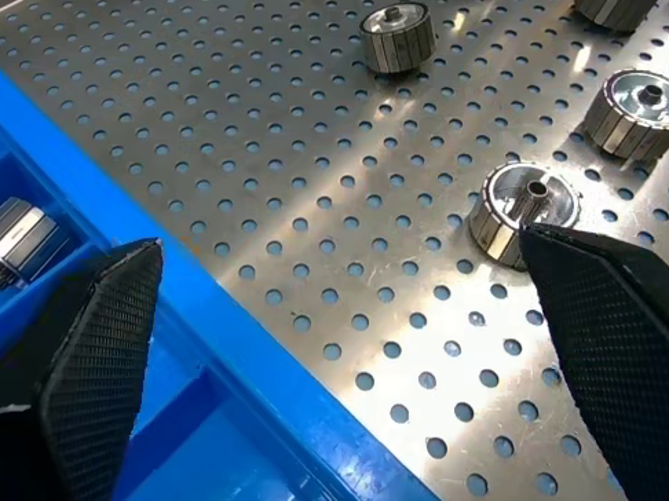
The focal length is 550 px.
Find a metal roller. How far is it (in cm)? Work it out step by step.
Position in the image: (640, 109)
Edges: (613, 153), (664, 77)
Size in the image = √((664 - 613)² + (153 - 77)²) = 92 px
Real size ≈ 4.1 cm
Depth = focal length × real size / size in the image = 550 × 4.1 / 92 = 24.5 cm
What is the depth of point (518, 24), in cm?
31.3
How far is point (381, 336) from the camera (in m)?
0.21
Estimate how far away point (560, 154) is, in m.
0.26
